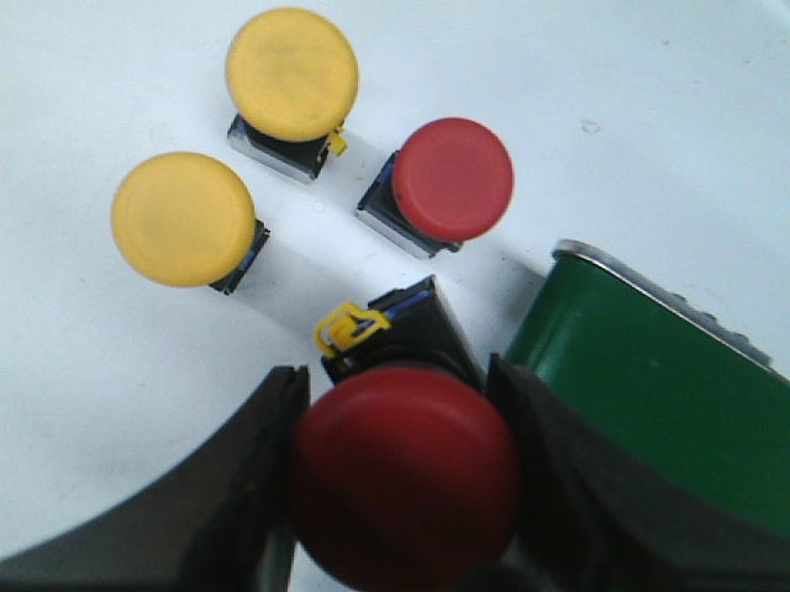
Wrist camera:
(1) Relative to the yellow button @ [182, 209], where is the red button @ [453, 167] along the camera's left/right, up/down and forward/back axes? Report lengths in millimetres. A rough figure will do. Positive means right and up and forward.
Solution: [78, 15, 17]
(2) Does the width of the red button @ [453, 167] exceed 20 millimetres? True or false?
Solution: True
